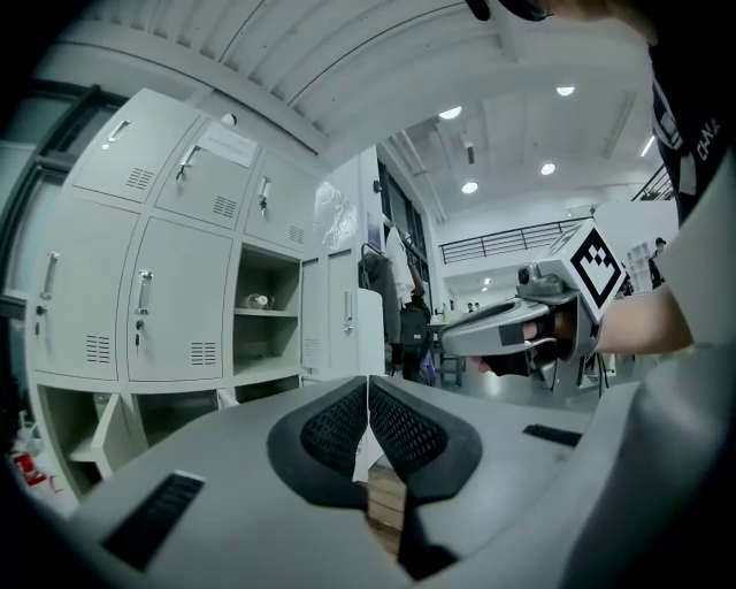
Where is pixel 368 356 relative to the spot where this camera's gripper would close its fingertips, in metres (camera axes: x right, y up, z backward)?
(-0.005, -0.299, -0.811)

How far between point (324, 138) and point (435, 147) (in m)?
4.198

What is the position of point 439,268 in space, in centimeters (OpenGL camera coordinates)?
(254.1, 82.6, -588.3)

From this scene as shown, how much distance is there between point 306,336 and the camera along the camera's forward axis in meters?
0.657

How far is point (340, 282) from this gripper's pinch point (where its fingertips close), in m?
0.508

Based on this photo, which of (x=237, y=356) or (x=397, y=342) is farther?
(x=397, y=342)

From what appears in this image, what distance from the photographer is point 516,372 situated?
0.154 meters

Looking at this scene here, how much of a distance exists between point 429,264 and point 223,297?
585.1 centimetres

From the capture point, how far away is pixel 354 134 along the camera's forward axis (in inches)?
50.02

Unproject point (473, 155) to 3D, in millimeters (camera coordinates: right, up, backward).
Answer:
(2774, 3597, -3491)

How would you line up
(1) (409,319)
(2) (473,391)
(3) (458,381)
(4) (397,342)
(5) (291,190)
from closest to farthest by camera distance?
(5) (291,190)
(4) (397,342)
(1) (409,319)
(2) (473,391)
(3) (458,381)

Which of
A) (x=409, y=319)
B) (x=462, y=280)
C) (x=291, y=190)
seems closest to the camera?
(x=291, y=190)

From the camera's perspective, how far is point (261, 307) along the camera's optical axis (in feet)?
1.890

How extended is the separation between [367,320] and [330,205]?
2.419 feet

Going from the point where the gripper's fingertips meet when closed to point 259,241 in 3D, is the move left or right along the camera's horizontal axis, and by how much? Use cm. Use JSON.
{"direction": "left", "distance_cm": 39.5}

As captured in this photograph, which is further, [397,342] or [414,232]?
[414,232]

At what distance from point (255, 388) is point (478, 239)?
24.144ft

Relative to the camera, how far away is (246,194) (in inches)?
20.14

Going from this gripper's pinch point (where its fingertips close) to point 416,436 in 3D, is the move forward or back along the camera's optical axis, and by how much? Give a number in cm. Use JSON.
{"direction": "back", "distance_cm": 5.0}

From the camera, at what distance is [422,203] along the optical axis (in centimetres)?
545.3

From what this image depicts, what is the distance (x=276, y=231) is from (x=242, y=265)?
30.1 centimetres

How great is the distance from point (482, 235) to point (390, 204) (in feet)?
14.224

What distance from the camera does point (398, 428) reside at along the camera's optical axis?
71mm

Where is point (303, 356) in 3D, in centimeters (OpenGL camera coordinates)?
(-25.9, -25.6, -64.8)

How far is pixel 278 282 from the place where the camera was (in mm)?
880

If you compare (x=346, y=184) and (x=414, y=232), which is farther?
(x=414, y=232)

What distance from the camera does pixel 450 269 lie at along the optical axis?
6.140 meters
